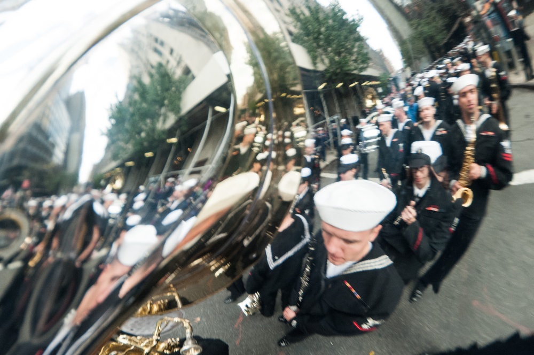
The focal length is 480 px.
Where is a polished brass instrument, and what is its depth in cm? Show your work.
Location: (466, 169)
Endpoints: (462, 205), (473, 116)
Span in the image = √((473 − 462)² + (205 − 116)²) = 90 px
Actual span ≈ 66.7 cm
Distance = focal length × actual span ÷ span in the image = 480 × 66.7 ÷ 90 = 355.7 cm
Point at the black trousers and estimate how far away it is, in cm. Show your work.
Location: (453, 250)
Endpoints: (428, 284), (476, 218)
Span in the image = √((476 − 428)² + (284 − 218)²) = 82 px
Actual span ≈ 63.7 cm
Distance = focal length × actual span ÷ span in the image = 480 × 63.7 ÷ 82 = 372.9 cm
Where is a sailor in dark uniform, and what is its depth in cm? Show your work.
Location: (478, 176)
Endpoints: (436, 292), (478, 77)
Span in the image = √((478 − 436)² + (292 − 77)²) = 219 px
Actual span ≈ 161.6 cm
Distance = focal length × actual span ÷ span in the image = 480 × 161.6 ÷ 219 = 354.2 cm
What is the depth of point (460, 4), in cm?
351.8
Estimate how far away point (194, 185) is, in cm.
320.2
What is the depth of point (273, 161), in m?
3.423
